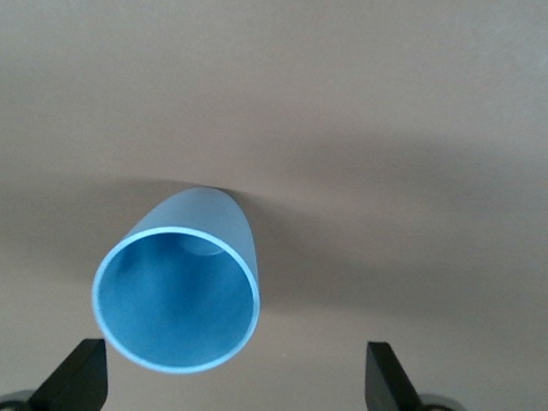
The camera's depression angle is 71°.
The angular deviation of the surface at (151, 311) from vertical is 7°.
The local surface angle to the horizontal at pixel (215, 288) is 82°.
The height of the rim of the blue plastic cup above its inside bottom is 101 mm.
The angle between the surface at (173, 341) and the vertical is 4°.
